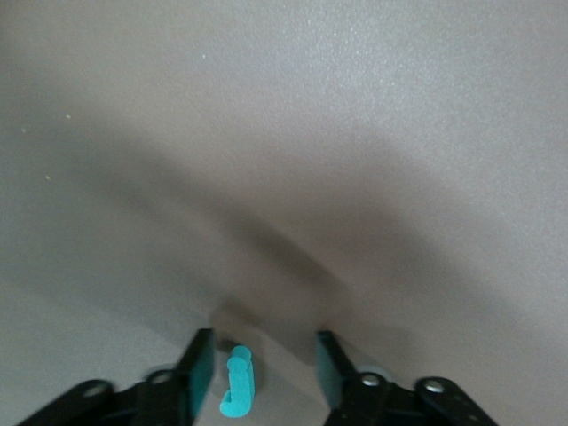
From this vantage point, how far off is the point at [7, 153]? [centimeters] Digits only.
14.9
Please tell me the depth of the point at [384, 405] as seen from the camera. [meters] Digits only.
0.106
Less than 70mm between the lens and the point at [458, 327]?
No.
